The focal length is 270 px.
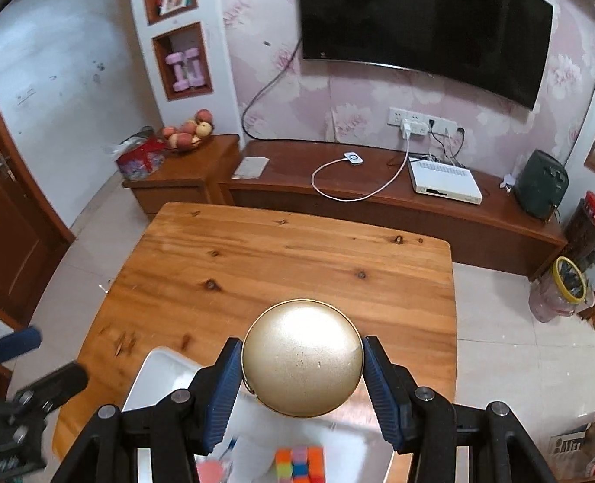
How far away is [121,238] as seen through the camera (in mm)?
1467

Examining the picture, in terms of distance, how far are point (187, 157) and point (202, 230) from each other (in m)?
0.742

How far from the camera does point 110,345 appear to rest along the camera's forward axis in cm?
35.9

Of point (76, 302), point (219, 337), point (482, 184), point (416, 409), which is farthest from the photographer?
point (76, 302)

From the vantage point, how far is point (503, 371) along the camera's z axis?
0.794 meters

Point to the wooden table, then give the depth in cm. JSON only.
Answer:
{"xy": [282, 263], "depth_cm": 45.4}

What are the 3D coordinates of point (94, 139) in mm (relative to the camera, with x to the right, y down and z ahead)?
(-1623, -887, 1574)

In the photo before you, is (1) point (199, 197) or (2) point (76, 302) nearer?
(1) point (199, 197)

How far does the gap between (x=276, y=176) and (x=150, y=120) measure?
196.9cm

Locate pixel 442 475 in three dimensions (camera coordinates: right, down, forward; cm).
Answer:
(3.4, 5.3, 3.7)

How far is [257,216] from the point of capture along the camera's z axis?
53.3 centimetres

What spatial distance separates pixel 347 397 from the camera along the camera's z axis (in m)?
0.096

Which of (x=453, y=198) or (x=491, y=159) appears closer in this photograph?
(x=453, y=198)

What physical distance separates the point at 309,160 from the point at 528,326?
135.9 centimetres

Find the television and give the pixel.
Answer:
(425, 29)

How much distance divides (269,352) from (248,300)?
0.319m

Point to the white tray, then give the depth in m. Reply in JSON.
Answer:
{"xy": [157, 369], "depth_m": 0.281}

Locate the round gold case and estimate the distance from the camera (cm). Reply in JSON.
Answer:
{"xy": [303, 359], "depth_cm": 9.9}

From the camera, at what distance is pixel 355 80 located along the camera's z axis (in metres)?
1.000

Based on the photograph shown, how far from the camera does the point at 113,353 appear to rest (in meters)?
0.350

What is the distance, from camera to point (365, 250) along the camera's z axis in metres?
0.463
